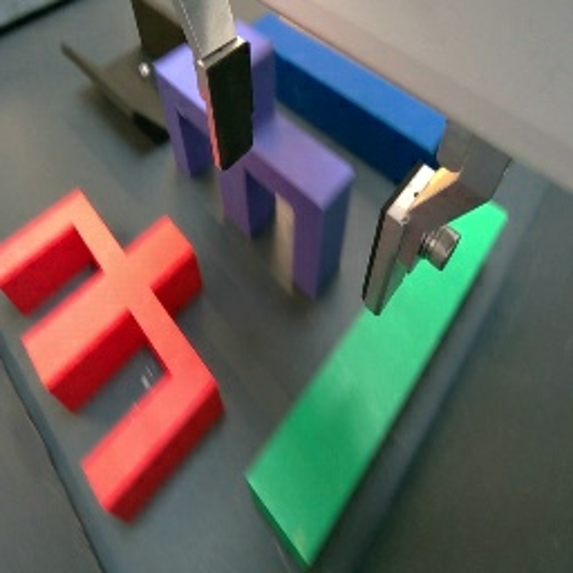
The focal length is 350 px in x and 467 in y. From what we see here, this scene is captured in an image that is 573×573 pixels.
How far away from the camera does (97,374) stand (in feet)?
0.69

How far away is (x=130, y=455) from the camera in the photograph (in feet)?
0.55

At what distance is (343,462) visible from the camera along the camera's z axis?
0.16m

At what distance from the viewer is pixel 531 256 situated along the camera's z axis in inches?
9.14

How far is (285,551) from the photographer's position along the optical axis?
17.6cm

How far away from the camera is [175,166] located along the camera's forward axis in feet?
0.99

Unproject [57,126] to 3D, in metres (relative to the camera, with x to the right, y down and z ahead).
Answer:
(-0.214, -0.115, 0.333)

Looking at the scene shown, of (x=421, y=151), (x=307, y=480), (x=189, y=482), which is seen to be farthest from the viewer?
(x=421, y=151)

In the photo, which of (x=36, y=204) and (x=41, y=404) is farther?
(x=36, y=204)

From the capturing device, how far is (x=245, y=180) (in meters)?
0.23

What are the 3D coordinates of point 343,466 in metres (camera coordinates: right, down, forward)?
(0.029, 0.062, 0.159)

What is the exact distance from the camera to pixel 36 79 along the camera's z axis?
1.211ft

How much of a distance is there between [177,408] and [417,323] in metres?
0.13

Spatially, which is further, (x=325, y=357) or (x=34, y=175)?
(x=34, y=175)

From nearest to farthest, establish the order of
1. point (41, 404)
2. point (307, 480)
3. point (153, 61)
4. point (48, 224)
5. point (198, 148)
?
point (307, 480), point (41, 404), point (48, 224), point (198, 148), point (153, 61)

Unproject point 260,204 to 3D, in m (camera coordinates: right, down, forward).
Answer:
(-0.014, -0.045, 0.256)

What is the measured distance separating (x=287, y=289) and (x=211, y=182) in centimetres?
10.4

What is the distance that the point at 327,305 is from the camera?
0.24m

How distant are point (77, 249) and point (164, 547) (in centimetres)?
16.1

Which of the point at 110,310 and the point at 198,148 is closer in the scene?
the point at 110,310

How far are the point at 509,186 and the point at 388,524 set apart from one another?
0.768ft

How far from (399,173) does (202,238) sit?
161 millimetres
